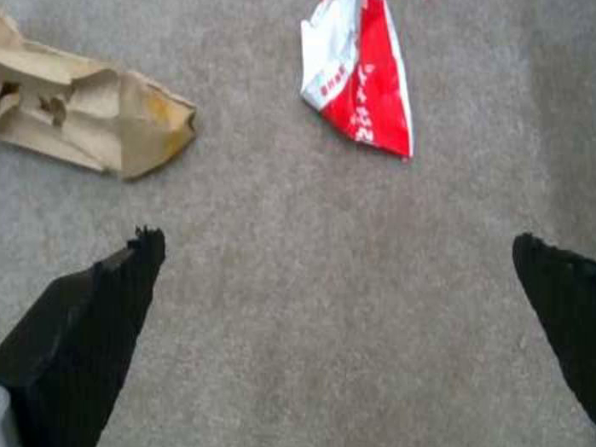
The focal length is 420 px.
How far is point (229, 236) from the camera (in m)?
0.332
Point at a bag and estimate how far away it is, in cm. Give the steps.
Location: (66, 103)
Opposite edges: (39, 152), (84, 56)
Apparent size = sqrt((84 - 39)**2 + (152 - 56)**2) = 106 px
True size ~ 7.8 cm
Depth = focal length * true size / apparent size = 420 * 7.8 / 106 = 30.9 cm
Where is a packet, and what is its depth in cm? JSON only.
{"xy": [358, 72], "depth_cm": 36.2}
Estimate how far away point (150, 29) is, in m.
0.418
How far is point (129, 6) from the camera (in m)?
0.429
